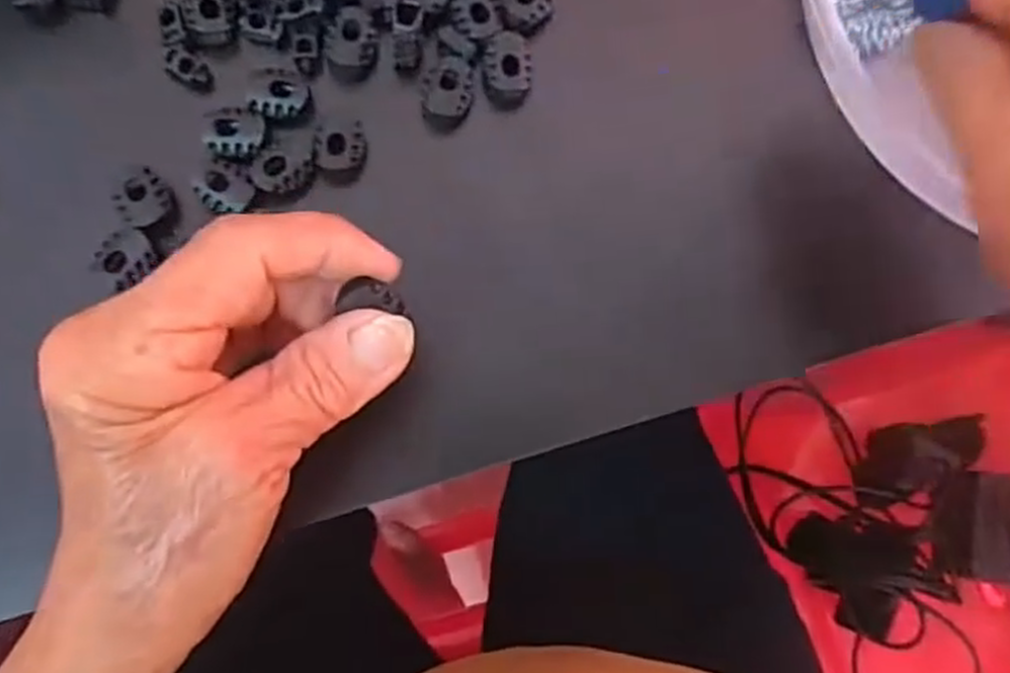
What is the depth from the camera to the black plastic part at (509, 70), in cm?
28.8
